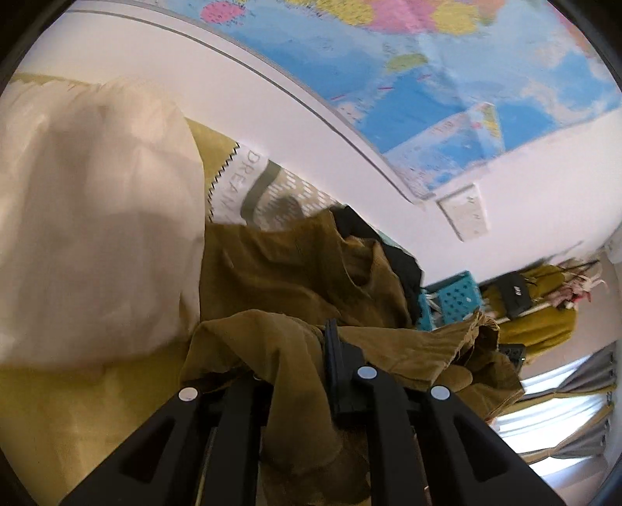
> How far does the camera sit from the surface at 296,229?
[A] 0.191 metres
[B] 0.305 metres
B
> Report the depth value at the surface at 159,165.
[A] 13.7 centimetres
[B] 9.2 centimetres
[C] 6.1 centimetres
A
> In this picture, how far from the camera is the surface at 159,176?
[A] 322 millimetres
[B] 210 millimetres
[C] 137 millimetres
C
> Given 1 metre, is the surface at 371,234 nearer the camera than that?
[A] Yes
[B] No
A
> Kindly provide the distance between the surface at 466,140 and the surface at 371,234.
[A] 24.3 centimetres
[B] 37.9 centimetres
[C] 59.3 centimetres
A
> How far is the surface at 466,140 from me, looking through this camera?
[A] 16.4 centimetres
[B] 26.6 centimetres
B
